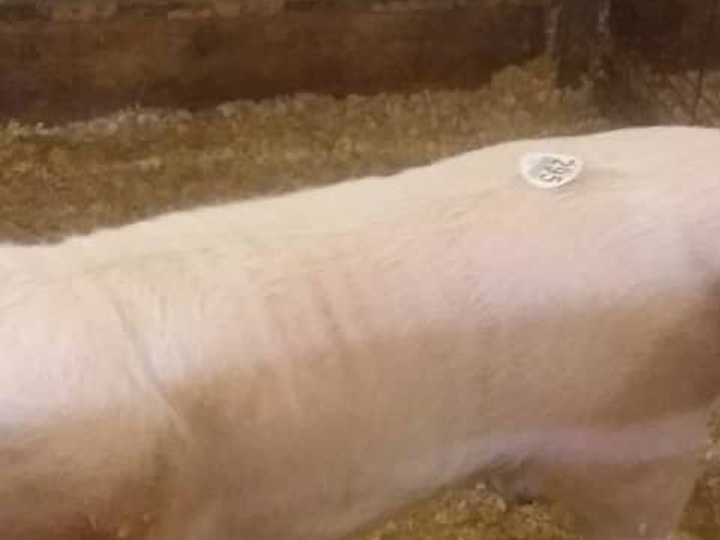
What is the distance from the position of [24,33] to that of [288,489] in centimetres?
148

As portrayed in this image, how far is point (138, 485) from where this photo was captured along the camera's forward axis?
1172 millimetres

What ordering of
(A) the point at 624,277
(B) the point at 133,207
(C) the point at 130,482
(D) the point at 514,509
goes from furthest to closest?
(B) the point at 133,207 > (D) the point at 514,509 > (A) the point at 624,277 > (C) the point at 130,482

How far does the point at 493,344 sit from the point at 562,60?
1504 mm

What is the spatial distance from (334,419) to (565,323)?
264mm

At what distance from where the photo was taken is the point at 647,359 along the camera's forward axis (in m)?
1.43

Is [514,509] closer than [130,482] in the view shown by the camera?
No

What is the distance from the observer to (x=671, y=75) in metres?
2.60

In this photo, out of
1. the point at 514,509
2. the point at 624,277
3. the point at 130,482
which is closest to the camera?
the point at 130,482

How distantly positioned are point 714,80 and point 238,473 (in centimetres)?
165

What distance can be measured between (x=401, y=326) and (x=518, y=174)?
0.76ft

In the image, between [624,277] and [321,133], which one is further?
[321,133]

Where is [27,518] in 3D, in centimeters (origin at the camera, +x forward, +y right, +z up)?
(113, -28, -21)

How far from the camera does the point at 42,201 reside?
8.01 feet

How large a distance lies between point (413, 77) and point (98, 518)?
5.67 ft

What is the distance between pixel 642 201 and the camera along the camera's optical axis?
4.70ft

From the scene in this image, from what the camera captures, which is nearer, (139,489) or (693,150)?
(139,489)

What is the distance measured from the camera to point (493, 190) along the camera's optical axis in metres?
1.42

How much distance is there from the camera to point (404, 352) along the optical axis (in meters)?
1.33

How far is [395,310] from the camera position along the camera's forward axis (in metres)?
1.32

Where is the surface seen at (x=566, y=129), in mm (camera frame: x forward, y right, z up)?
(2669, 406, 275)

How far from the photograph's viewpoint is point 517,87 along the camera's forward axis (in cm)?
275

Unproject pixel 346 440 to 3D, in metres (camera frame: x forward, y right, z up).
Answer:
(1.32, -0.01, -0.17)
